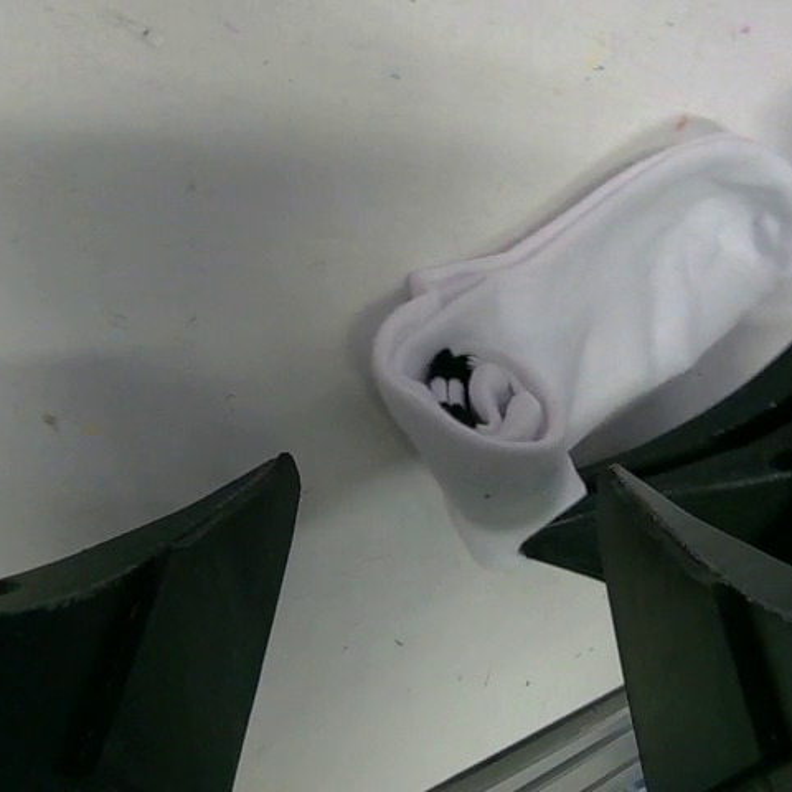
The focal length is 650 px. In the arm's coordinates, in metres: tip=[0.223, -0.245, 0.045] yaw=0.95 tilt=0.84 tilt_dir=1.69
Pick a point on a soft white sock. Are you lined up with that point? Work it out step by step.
Soft white sock: at (570, 322)
Where the gripper would land if lowered straight down: (365, 428)
Offset right in the image ≈ 0.070 m
Offset up in the image ≈ 0.021 m
Image right, in the arm's axes = (cos(yaw), sin(yaw)) = (cos(0.95), sin(0.95)) = (0.582, 0.813)
Image up, in the arm's axes = (-sin(yaw), cos(yaw)) = (-0.813, 0.582)
Move = offset right · image right + offset up · image up = 0.070 · (0.582, 0.813) + 0.021 · (-0.813, 0.582) = (0.024, 0.069) m
Target = tip + move = (0.223, -0.245) + (0.024, 0.069) = (0.247, -0.176) m
Length of the move = √(0.024² + 0.069²) = 0.073 m
Lined up (within 0.02 m)? 0.073 ≥ 0.02, so no
